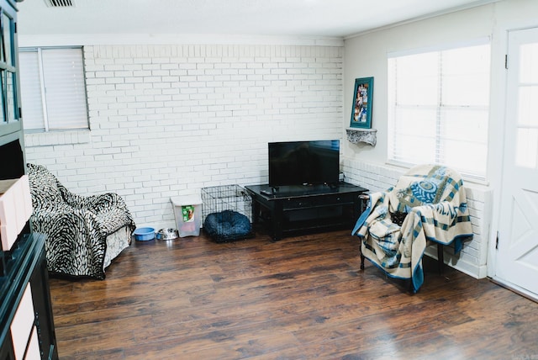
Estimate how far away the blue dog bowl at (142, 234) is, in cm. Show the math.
Endpoints: (132, 234), (155, 234)
Physical size ≈ 26.3 cm
Apparent size = 155 - 132 = 23 px
Focal length ≈ 470 px
Depth = focal length · physical size / apparent size = 470 · 26.3 / 23 = 537.4 cm
